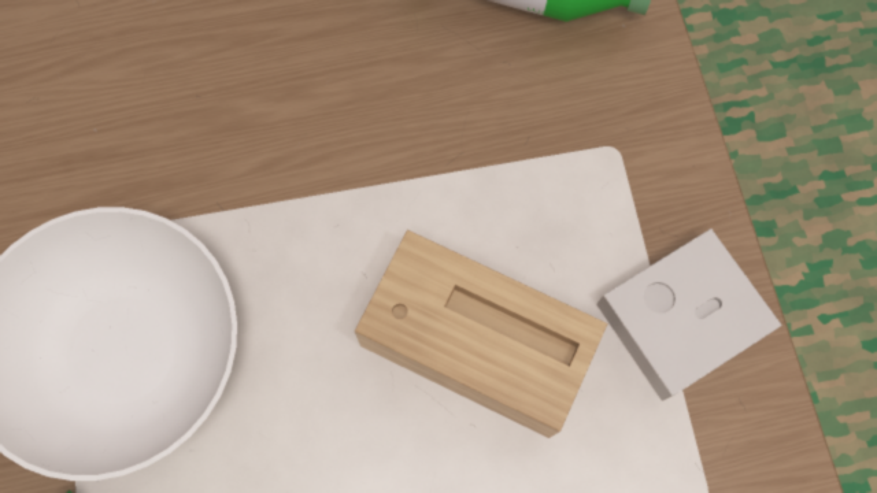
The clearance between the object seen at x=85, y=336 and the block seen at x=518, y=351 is 2.8in.
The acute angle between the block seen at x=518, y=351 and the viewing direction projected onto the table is 66 degrees.
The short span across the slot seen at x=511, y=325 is 0.6in.
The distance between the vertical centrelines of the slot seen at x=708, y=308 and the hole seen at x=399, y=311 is 7.7in.
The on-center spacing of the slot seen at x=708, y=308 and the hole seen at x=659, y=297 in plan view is 1.2in.
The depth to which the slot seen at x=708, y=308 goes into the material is 0.2in.
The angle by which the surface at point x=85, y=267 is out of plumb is 50 degrees.
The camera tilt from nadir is 16 degrees.
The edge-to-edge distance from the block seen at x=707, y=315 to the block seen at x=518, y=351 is 0.6in.
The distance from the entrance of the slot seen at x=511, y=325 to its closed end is 0.6in.
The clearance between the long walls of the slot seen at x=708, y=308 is 0.3in.
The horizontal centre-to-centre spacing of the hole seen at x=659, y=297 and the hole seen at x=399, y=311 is 6.5in.
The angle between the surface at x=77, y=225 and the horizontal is 64 degrees.
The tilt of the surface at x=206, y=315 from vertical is 48 degrees.
